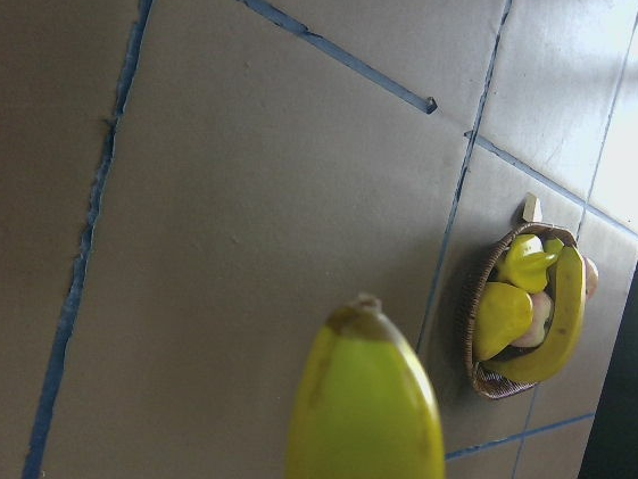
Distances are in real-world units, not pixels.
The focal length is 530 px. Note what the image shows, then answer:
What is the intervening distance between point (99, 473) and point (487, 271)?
0.43 m

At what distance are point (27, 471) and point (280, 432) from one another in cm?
20.8

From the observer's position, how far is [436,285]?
59.8 cm

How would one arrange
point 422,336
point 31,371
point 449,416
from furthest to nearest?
point 449,416 > point 422,336 > point 31,371

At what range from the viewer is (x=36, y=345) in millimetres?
307

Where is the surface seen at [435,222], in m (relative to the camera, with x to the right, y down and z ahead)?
(0.125, -0.018, 0.573)

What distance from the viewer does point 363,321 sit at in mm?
256

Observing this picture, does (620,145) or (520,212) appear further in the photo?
(620,145)

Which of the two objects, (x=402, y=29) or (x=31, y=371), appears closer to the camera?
(x=31, y=371)

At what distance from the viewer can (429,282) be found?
589 mm

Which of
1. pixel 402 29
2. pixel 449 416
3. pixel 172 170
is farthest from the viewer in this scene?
pixel 449 416

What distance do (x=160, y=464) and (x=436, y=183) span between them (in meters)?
0.37

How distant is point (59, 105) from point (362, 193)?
0.872 ft

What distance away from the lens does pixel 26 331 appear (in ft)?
0.99

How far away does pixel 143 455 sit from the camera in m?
0.37

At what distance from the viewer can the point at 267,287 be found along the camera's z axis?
0.42 m

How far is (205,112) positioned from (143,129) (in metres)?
0.04

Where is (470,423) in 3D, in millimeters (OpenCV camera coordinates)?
(209, 254, 732)

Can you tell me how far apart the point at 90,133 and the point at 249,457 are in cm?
29.3

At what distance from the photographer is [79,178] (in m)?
0.30

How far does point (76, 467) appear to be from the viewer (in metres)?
0.34

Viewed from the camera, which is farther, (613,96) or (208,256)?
(613,96)

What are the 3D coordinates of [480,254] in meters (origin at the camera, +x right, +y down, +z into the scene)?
(0.200, 0.018, 0.657)
